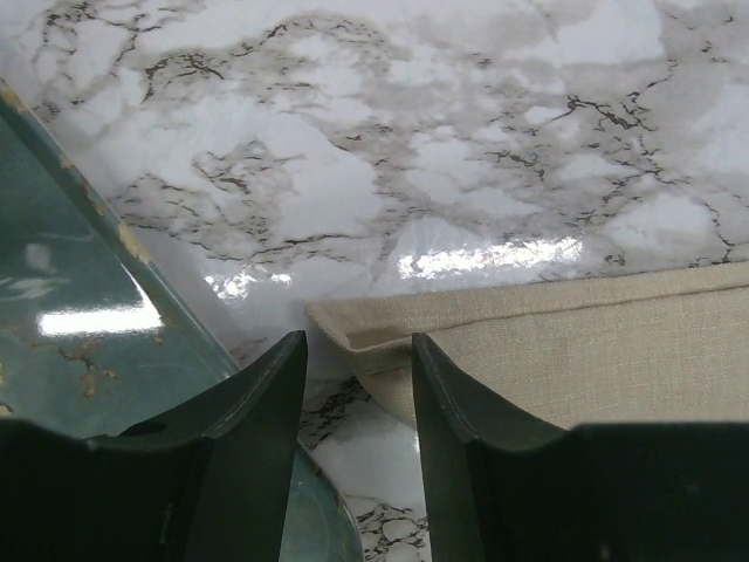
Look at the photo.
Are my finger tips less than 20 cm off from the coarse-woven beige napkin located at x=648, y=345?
Yes
